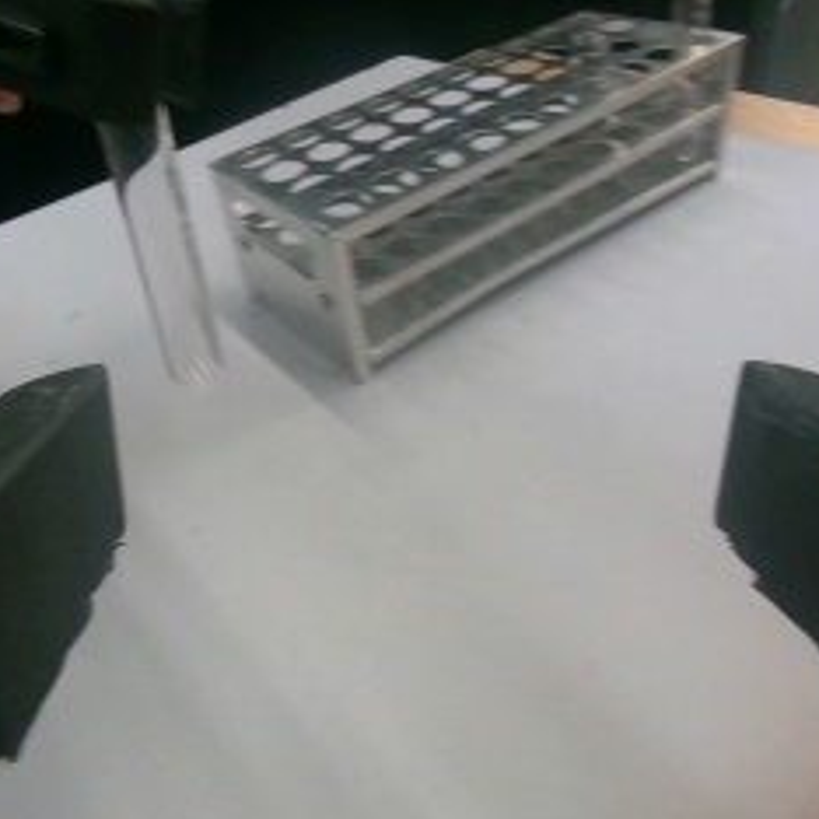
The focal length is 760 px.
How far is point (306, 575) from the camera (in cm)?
25.8
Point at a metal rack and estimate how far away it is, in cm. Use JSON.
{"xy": [484, 166], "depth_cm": 30.8}
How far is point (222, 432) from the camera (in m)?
0.318
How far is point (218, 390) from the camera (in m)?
0.340
